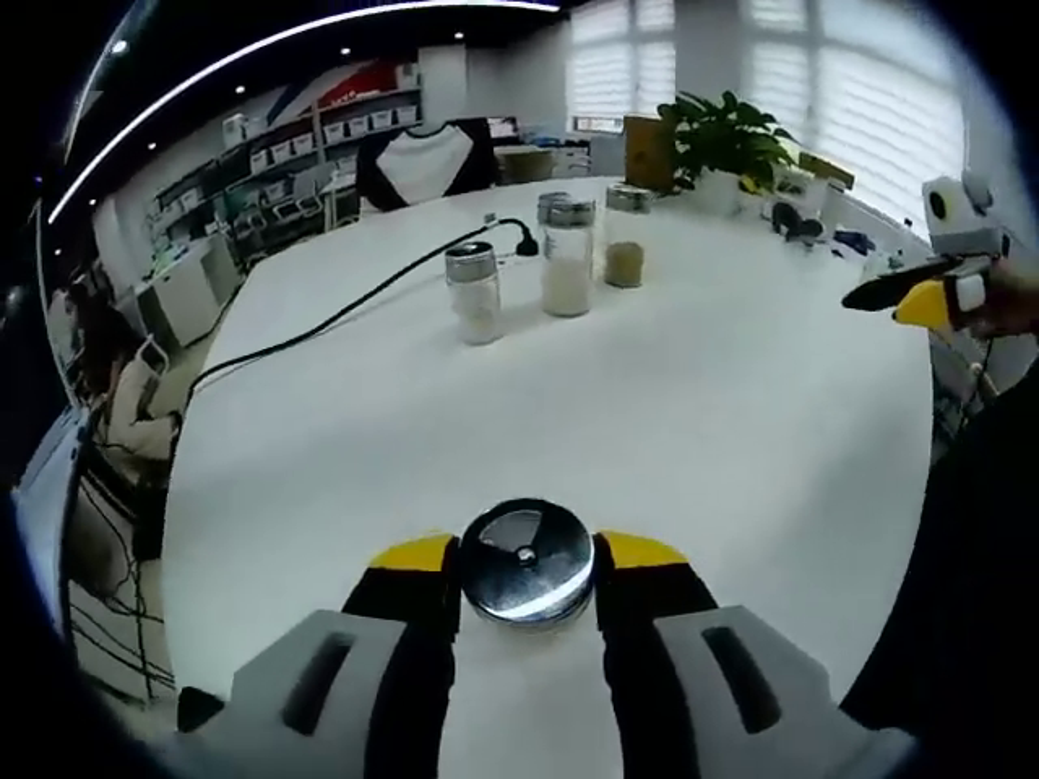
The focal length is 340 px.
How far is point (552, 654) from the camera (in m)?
0.132
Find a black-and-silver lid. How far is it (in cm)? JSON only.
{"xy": [525, 552], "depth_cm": 9.9}
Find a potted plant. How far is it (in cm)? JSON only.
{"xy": [726, 142], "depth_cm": 58.8}
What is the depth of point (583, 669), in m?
0.124
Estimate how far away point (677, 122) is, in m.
0.671
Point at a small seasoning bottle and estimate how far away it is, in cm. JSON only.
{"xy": [471, 266], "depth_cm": 26.6}
